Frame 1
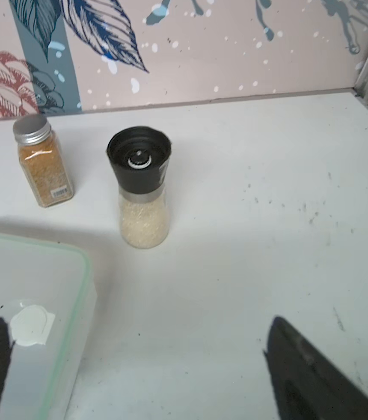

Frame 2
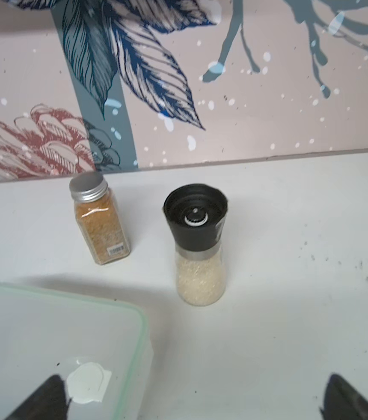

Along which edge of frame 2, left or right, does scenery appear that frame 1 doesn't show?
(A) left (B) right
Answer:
(A)
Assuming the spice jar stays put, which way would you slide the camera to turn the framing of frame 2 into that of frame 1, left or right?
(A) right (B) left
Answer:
(A)
